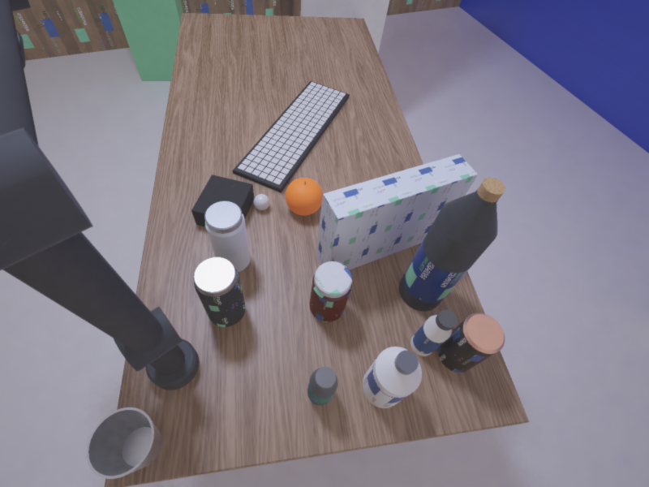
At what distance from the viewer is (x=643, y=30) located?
6.566ft

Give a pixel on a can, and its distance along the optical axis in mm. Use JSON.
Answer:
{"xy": [471, 342], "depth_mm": 543}

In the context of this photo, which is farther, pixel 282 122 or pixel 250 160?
pixel 282 122

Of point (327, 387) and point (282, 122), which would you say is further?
point (282, 122)

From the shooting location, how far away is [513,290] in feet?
5.006

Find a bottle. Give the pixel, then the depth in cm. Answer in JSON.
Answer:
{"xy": [322, 385], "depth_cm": 50.8}

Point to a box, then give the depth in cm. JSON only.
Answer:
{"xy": [388, 211], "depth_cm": 60.6}

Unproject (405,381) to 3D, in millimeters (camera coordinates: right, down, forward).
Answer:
(113, 193, 495)

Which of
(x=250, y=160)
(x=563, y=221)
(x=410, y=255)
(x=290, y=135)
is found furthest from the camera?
(x=563, y=221)

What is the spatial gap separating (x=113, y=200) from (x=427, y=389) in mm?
1561

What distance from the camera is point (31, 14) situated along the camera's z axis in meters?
1.959

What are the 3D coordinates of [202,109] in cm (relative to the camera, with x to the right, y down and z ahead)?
(-33.6, -36.7, 97.6)

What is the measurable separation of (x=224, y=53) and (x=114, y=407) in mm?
1191

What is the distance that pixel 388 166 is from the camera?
917 millimetres

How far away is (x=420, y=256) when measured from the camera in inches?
23.68

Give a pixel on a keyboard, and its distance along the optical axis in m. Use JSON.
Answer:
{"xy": [291, 137], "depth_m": 0.920}

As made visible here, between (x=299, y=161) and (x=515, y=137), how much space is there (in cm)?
178.3

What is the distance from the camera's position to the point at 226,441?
1.790 ft

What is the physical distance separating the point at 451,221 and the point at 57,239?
456mm

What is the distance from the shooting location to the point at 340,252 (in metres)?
0.652

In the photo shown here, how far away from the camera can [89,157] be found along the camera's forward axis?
173.2 cm
